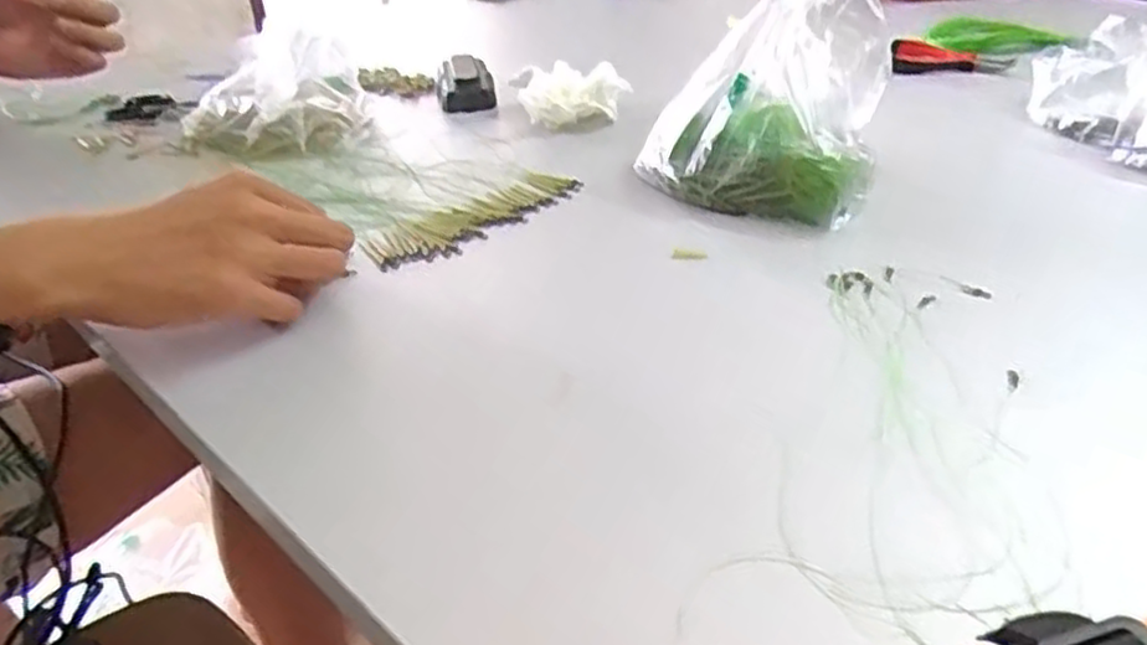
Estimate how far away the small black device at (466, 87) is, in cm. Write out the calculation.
Opposite edges: (435, 83), (494, 83)
Actual size ≈ 5.7 cm
Size in pixels = 494 - 435 = 59 px
Focal length ≈ 860 px
Depth = focal length * actual size / size in pixels = 860 * 5.7 / 59 = 83.1 cm
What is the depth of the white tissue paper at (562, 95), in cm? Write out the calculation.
Opposite edges: (518, 102), (630, 84)
Actual size ≈ 10.2 cm
Size in pixels = sqrt((630 - 518)^2 + (102 - 84)^2) = 113 px
Depth = focal length * actual size / size in pixels = 860 * 10.2 / 113 = 77.6 cm
